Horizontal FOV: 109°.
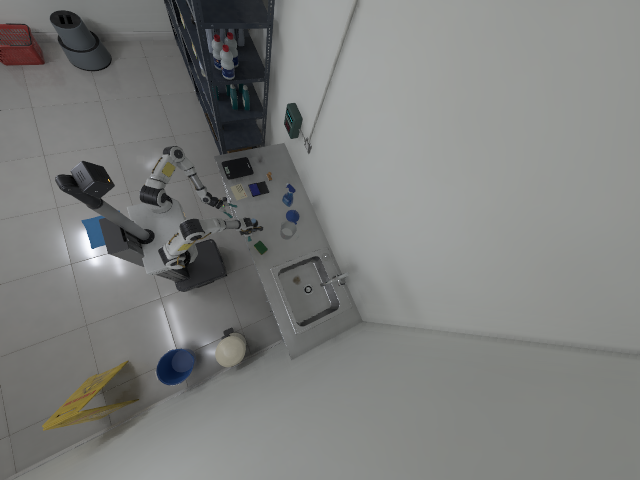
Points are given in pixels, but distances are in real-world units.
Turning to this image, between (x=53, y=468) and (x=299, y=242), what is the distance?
221.8 centimetres

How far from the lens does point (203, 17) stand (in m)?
1.343

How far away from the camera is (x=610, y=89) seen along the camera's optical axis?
0.444 m

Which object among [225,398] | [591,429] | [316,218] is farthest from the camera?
[316,218]

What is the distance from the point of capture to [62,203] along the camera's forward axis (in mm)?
2300

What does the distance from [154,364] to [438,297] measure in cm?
251.7

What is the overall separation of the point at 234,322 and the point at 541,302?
2428mm

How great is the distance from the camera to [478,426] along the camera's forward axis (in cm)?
52.3

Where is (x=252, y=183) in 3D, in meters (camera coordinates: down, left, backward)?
(-0.470, 0.562, -1.923)

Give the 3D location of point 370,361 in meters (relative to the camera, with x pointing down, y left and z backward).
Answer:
(0.569, -0.236, -1.082)

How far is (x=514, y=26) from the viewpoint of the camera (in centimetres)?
53.3

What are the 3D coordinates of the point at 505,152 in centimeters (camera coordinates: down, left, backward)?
(-23.8, -50.5, -62.9)

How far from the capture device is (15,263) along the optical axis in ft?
6.825

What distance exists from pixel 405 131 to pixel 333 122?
0.546 m

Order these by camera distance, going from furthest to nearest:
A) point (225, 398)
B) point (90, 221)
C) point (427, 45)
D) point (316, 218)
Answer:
1. point (90, 221)
2. point (316, 218)
3. point (225, 398)
4. point (427, 45)

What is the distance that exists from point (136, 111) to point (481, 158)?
3.607 meters

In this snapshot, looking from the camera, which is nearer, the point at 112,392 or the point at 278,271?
the point at 278,271

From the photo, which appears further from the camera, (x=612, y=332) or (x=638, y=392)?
(x=612, y=332)

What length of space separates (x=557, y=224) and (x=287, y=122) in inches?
64.43

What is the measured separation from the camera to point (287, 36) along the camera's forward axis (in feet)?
4.764

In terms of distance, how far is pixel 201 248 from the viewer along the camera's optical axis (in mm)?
2300

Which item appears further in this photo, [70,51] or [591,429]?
[70,51]

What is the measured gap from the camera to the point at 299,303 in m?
1.926
